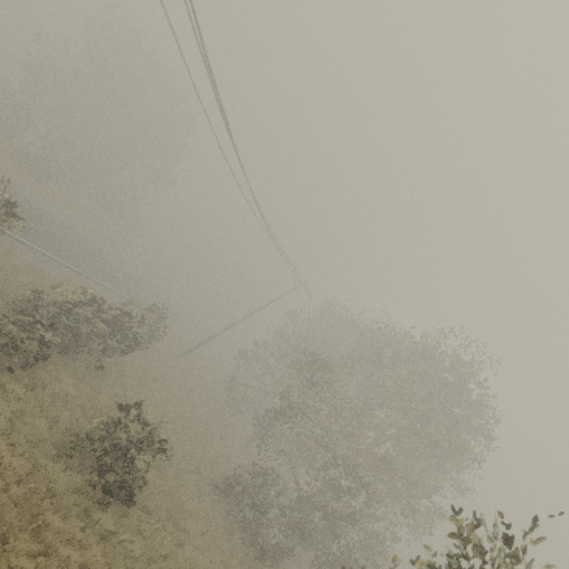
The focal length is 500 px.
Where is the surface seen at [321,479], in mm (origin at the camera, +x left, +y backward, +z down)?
(-1753, -21702, 9028)

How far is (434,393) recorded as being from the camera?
2482 cm

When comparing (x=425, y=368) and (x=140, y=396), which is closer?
(x=425, y=368)

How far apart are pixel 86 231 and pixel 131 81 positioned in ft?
44.4

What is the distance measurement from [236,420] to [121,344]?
22.3 m

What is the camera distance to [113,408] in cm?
2056

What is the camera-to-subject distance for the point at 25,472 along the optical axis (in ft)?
44.2

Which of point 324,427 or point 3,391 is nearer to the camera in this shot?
point 3,391

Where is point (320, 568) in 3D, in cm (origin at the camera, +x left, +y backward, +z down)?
(-179, -2295, 1416)

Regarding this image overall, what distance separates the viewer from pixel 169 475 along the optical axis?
68.2 ft

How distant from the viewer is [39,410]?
52.9 feet

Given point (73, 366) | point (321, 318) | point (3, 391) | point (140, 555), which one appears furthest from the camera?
point (321, 318)

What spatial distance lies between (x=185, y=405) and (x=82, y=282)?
9.91 meters

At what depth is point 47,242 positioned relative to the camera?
105 feet

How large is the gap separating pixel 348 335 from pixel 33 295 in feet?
72.6

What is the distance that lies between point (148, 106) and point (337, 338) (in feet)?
92.5

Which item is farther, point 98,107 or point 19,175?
point 98,107

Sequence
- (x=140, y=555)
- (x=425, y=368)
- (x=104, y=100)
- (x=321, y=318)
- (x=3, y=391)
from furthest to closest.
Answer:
(x=104, y=100) → (x=321, y=318) → (x=425, y=368) → (x=3, y=391) → (x=140, y=555)

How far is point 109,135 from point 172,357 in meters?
22.3

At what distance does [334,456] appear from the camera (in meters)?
23.0
